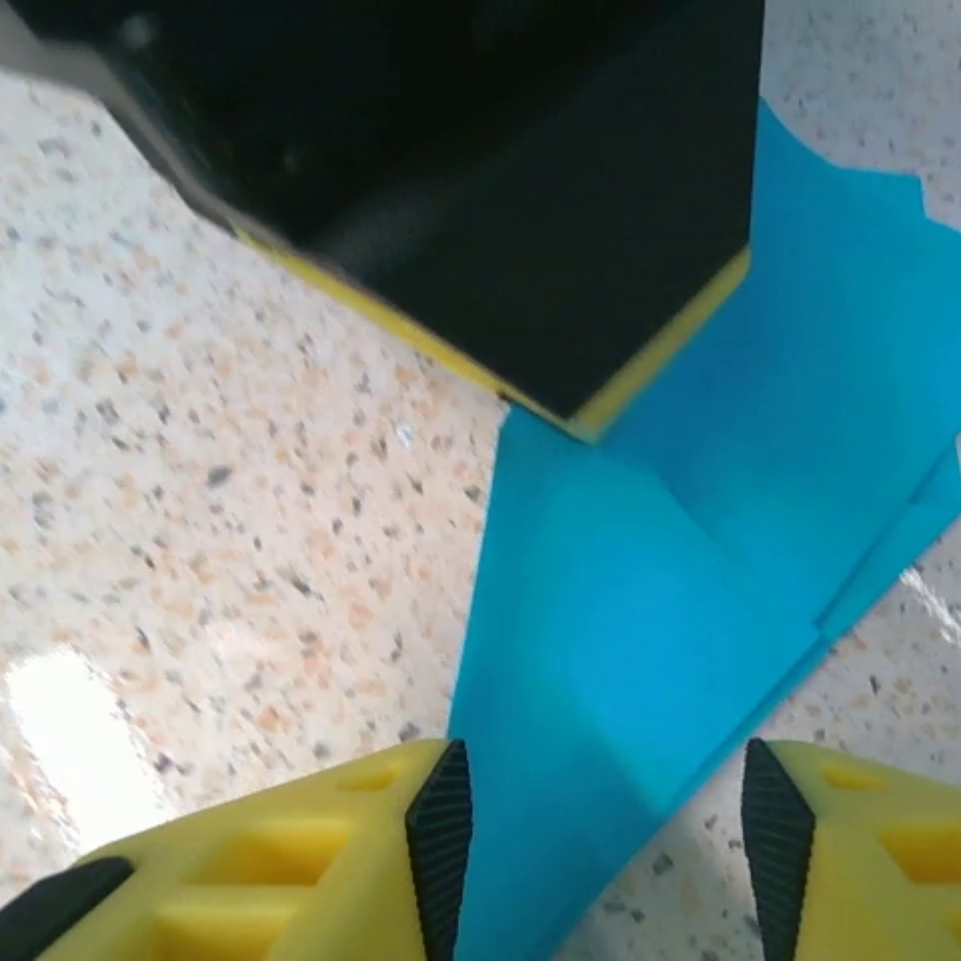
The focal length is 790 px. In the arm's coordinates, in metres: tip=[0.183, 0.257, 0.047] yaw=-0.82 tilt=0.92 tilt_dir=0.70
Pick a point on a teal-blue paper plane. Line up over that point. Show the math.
Teal-blue paper plane: pixel (713, 541)
Where the gripper would land: (590, 806)
Offset right in the picture ≈ 0.023 m
Offset up in the picture ≈ 0.047 m
Picture right, in the arm's axes = (cos(yaw), sin(yaw)) = (cos(-0.82), sin(-0.82)) = (0.682, -0.731)
Picture up, in the arm's axes = (-sin(yaw), cos(yaw)) = (0.731, 0.682)
Move = offset right * picture right + offset up * picture up = 0.023 * (0.682, -0.731) + 0.047 * (0.731, 0.682) = (0.050, 0.015) m
New position = tip + move = (0.183, 0.257) + (0.050, 0.015) = (0.233, 0.272) m
Distance to move = sqrt(0.050^2 + 0.015^2) = 0.052 m
Already lined up (within 0.02 m)? 0.052 >= 0.02, so no
